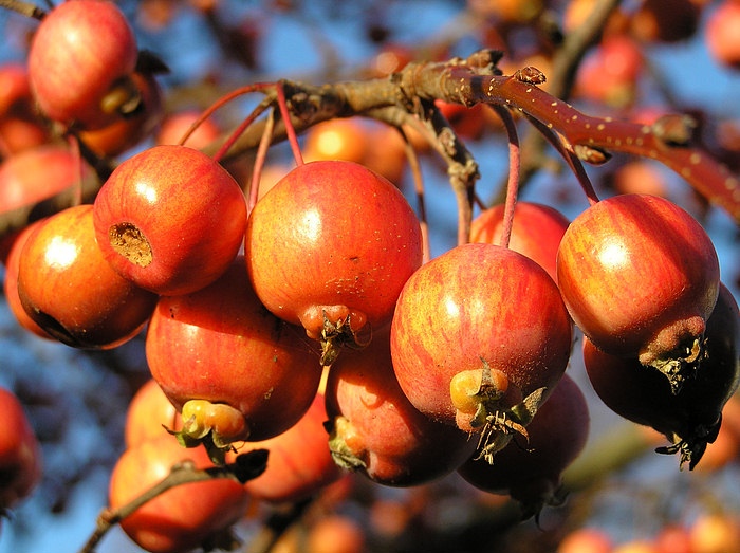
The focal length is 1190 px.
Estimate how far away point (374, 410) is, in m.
0.203
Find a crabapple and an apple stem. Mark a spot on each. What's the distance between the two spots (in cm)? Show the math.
Crabapple: at (480, 338), depth: about 17.6 cm
Apple stem: at (511, 172), depth: about 20.0 cm
Difference in the image plane: about 2.8 cm
Depth difference = 20.0 - 17.6 = 2.4 cm
Straight-line distance = sqrt(difference in the image plane^2 + depth difference^2) = sqrt(2.8^2 + 2.4^2) = 3.7 cm
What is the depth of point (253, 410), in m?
0.200
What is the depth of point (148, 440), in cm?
26.5
